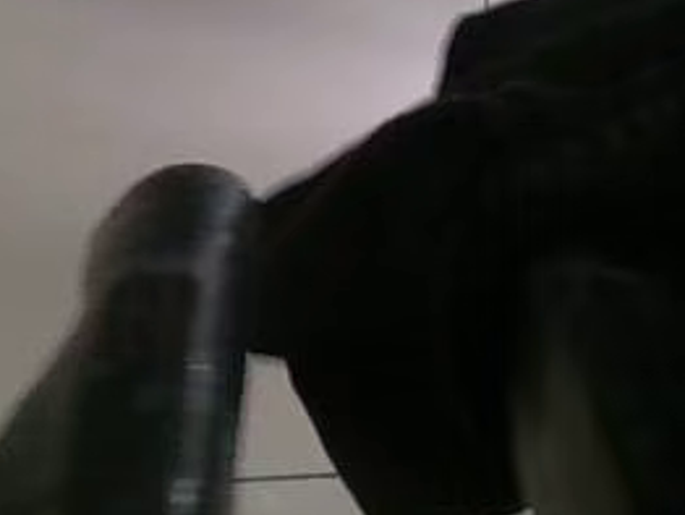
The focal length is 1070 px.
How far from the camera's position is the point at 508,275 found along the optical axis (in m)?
0.10

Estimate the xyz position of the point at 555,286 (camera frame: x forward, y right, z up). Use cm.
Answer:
(8.7, 1.7, -0.2)

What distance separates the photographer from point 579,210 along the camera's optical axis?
0.307 feet

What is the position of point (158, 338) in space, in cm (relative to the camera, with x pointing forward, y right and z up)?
(7.1, -1.3, -0.6)

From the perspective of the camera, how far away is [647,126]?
93 mm

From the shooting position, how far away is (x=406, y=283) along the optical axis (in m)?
0.10

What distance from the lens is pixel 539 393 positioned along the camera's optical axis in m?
0.09

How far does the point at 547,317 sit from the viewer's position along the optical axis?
3.37 inches

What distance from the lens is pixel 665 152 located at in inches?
3.60

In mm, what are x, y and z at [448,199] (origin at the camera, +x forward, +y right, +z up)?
(99, 10, 5)

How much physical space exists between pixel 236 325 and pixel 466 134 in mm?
34

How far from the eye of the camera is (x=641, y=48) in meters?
0.10

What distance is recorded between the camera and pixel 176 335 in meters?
0.07
